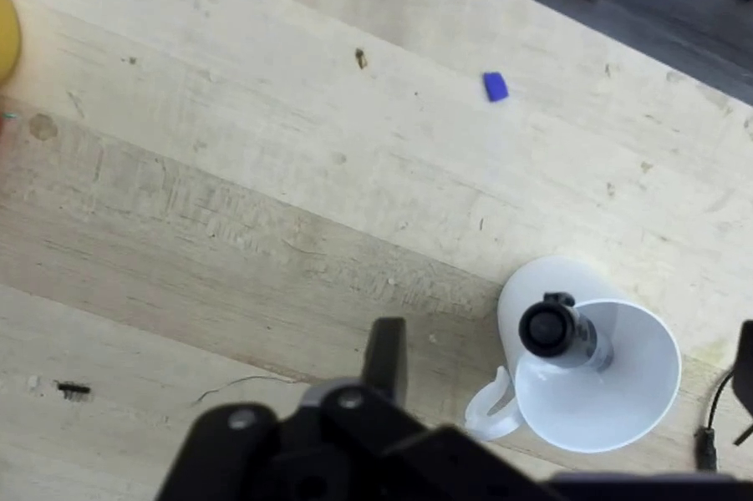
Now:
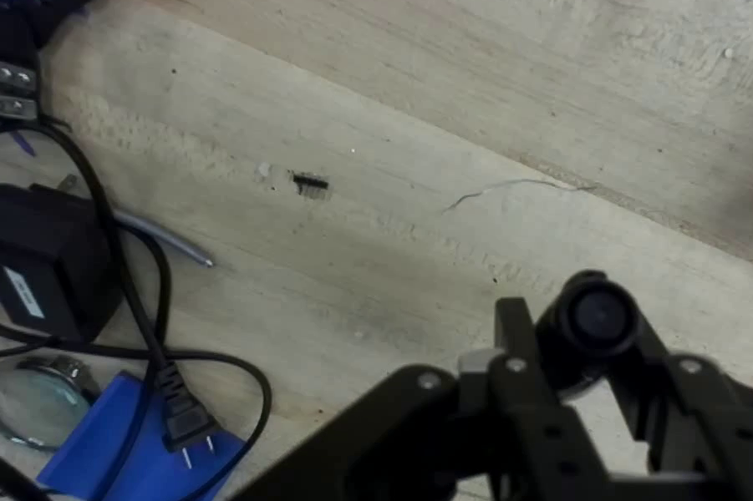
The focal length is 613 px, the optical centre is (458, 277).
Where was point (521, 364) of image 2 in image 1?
on the gripper
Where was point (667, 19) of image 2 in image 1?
[341, 260]
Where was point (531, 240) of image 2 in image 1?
hidden
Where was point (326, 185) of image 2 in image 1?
[88, 390]
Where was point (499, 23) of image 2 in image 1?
[216, 267]
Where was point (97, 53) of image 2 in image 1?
out of view
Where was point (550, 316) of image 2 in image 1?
moved
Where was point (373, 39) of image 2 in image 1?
[118, 281]
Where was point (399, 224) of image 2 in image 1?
[154, 416]
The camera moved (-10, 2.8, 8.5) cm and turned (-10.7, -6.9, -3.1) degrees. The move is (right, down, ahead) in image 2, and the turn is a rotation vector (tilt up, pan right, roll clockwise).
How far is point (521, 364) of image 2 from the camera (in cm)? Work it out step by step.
Match in image 1: it moves with the camera, so can't triangulate
Estimated depth ≈ 12.6 cm
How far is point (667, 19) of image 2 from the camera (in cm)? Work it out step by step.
Match in image 1: (341, 260)
Lens distortion: small
Without the rotation = (341, 260) rotated by (10.7, 6.9, 3.1) degrees = (419, 140)
Shift in x = 419 − 667 = -248 px
Pixels from centre = 419 − 458 = -39 px
Depth = (focal length × move right − pixels from centre × move ahead) ÷ shift = (613 × (-10) − (-39) × 8.5) ÷ (-248) = (-6130 − (-331.5)) ÷ (-248) = -5798.5 ÷ (-248) = 23.4 cm
